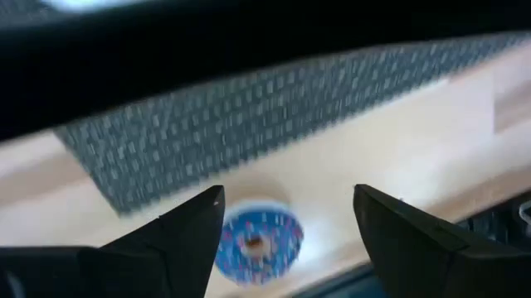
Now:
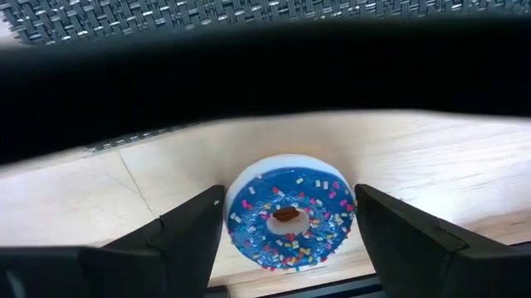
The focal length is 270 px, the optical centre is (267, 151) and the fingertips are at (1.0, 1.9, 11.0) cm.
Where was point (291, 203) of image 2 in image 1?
[258, 232]
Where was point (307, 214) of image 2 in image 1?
[269, 240]
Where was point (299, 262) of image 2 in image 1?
[264, 278]
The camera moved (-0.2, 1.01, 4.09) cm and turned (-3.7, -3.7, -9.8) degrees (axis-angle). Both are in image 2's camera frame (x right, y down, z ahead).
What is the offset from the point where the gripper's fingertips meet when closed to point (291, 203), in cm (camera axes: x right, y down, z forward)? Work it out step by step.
Match in image 1: (258, 232)
Lens distortion: too large to triangulate
Depth ~ 9.4 cm
Right of the camera = (x - centre x) * depth / focal length = (291 - 267) * 9.4 / 270 = 0.8 cm
Down from the camera = (y - centre y) * depth / focal length = (203 - 151) * 9.4 / 270 = 1.8 cm
Offset = (right, down, depth) - fingertips = (0.8, 1.8, 9.4) - (1.0, 1.9, 11.0) = (-0.2, -0.1, -1.6) cm
Between the fingers? yes
